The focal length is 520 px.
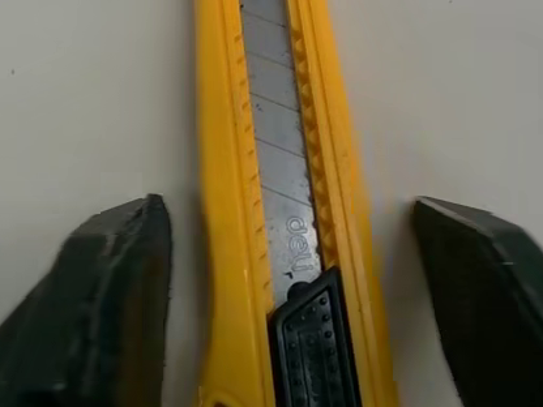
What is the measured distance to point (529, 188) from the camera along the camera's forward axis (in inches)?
3.73

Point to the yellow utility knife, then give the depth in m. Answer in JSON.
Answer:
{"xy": [279, 140], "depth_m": 0.097}

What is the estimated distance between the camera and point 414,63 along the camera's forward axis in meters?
0.101

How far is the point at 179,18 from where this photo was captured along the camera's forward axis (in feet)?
0.343

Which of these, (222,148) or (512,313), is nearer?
(512,313)

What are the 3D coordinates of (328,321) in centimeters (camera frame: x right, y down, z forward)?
(0.9, 1.9, 8.3)

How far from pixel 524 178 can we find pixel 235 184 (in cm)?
5.4

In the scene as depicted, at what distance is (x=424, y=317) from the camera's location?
0.089m

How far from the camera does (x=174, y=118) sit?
99mm

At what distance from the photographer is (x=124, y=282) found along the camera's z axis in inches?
2.63

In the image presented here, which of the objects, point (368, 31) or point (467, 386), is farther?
point (368, 31)

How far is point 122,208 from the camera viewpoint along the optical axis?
0.300ft

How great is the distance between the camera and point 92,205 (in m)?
0.096

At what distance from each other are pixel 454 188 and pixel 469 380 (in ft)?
0.111

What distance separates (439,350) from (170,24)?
8.1cm

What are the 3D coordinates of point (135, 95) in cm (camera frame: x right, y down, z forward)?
(-2.7, -2.1, 10.1)

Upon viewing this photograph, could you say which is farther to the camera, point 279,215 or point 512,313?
point 279,215

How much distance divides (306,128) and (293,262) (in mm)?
26
